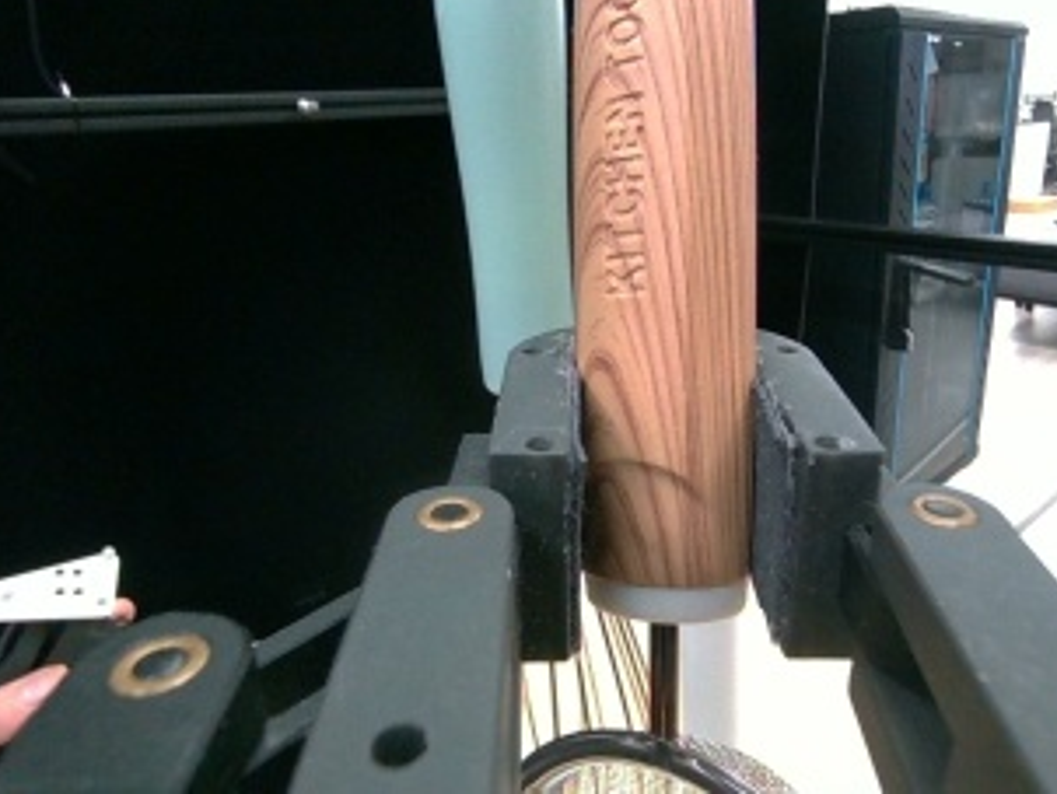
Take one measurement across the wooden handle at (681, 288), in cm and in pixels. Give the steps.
True size: about 2.2 cm
Endpoints: (575, 288), (754, 288)
Apparent size = 754 - 575 = 179 px
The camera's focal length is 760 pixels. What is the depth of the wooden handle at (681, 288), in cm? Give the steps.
Distance from the camera = focal length * true size / apparent size = 760 * 2.2 / 179 = 9.3 cm
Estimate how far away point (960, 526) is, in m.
0.071
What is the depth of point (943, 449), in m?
1.998
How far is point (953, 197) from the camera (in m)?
1.612
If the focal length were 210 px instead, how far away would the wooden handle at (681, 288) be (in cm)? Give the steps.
Distance from the camera = focal length * true size / apparent size = 210 * 2.2 / 179 = 2.6 cm
